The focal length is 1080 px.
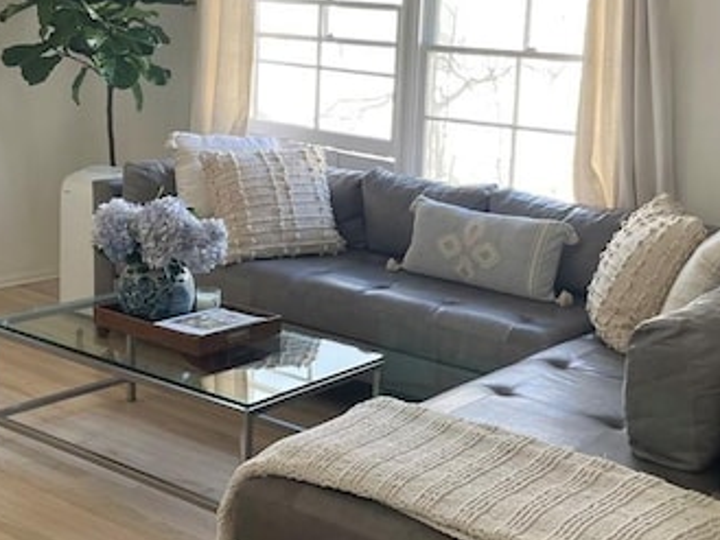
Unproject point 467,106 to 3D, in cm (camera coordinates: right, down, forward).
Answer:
(47, -72, 469)

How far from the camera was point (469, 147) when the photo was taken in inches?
186

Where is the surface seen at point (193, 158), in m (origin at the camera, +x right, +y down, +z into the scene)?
(-0.66, -0.45, 4.40)

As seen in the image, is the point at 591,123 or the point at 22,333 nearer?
the point at 22,333

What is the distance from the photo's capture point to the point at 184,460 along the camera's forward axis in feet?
11.6

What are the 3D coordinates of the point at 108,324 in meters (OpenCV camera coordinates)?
(-0.77, 0.17, 3.46)

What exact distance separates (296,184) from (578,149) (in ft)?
3.74

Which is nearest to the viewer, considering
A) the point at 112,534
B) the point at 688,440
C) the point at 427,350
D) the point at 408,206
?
the point at 688,440

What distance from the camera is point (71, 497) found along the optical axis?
328 cm

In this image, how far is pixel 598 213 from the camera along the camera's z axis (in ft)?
12.8

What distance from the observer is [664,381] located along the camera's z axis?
2275mm

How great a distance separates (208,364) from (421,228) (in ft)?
3.93

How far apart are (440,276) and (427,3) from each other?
1413 mm

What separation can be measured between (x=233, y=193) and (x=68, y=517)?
1.52 m

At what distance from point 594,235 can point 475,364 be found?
0.70 metres

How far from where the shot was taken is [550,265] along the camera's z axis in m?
3.79

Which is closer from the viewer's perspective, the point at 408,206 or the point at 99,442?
the point at 99,442

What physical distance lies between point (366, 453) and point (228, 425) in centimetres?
167

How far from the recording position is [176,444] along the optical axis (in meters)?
3.66

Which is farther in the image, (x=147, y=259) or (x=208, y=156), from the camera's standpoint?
(x=208, y=156)

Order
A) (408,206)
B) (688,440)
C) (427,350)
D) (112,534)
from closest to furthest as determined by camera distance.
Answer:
(688,440) → (112,534) → (427,350) → (408,206)

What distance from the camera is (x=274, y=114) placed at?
550 centimetres

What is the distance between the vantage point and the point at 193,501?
319 centimetres
